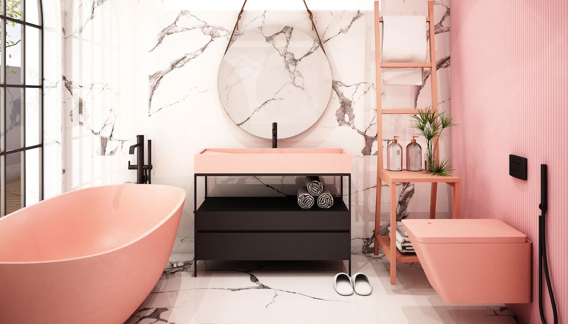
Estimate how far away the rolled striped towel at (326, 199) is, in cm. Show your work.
Edge pixels: (325, 189), (325, 209)
Actual span parallel to the image plane ≈ 13.1 cm
Span in the image = 209 - 189 = 20 px
Focal length ≈ 400 px
Depth = focal length × actual span / span in the image = 400 × 13.1 / 20 = 262.0 cm
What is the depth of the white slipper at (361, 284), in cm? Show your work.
Edge pixels: (361, 272), (361, 295)
Actual span parallel to the image plane ≈ 14.2 cm
Span in the image = 295 - 272 = 23 px
Depth = focal length × actual span / span in the image = 400 × 14.2 / 23 = 247.0 cm
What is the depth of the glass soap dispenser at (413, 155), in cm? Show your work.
Edge pixels: (413, 136), (414, 171)
Actual span parallel to the image plane ≈ 23.8 cm
Span in the image = √((414 - 413)² + (171 - 136)²) = 35 px
Depth = focal length × actual span / span in the image = 400 × 23.8 / 35 = 272.0 cm
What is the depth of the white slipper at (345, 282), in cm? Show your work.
Edge pixels: (344, 272), (344, 296)
Actual span parallel to the image plane ≈ 14.4 cm
Span in the image = 296 - 272 = 24 px
Depth = focal length × actual span / span in the image = 400 × 14.4 / 24 = 240.0 cm
